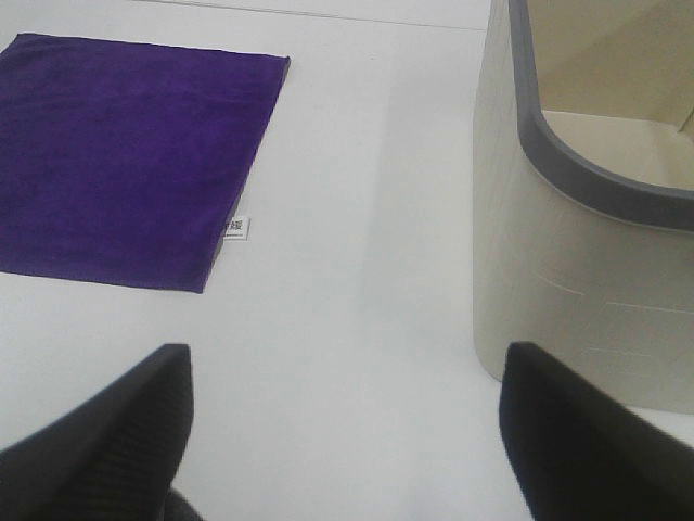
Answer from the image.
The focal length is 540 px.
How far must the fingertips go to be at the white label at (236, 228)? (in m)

0.370

